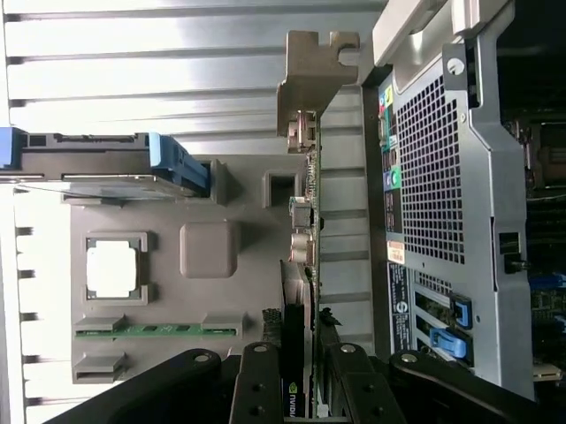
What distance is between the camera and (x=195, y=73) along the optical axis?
1.077ft

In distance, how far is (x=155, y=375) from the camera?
89 mm

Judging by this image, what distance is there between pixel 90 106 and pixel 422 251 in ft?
1.05

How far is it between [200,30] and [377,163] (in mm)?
209

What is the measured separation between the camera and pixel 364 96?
1.039ft

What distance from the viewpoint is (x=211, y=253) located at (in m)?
0.18

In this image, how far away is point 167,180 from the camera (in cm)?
18.9

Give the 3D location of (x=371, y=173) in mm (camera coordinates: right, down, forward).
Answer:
(81, -39, 316)

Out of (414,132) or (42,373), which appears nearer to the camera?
(414,132)

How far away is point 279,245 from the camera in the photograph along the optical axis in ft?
1.07

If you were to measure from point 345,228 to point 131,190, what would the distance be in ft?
0.63

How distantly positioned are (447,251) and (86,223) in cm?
30.0

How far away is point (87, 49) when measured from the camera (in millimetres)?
326

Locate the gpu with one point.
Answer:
(305, 230)

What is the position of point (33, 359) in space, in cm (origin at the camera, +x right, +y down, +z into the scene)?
(-23.5, 13.6, 32.5)

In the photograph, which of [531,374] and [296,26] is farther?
[296,26]

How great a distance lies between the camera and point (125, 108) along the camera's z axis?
0.33 meters
